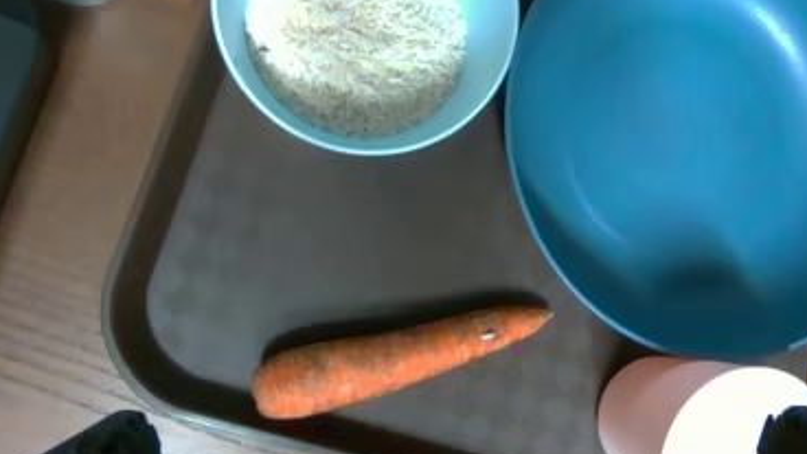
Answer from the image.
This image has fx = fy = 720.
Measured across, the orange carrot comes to 2.3 cm.
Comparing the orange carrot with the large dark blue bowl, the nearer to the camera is the orange carrot.
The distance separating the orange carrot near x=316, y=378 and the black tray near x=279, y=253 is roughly 5.9 cm.
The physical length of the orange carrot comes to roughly 12.9 cm.
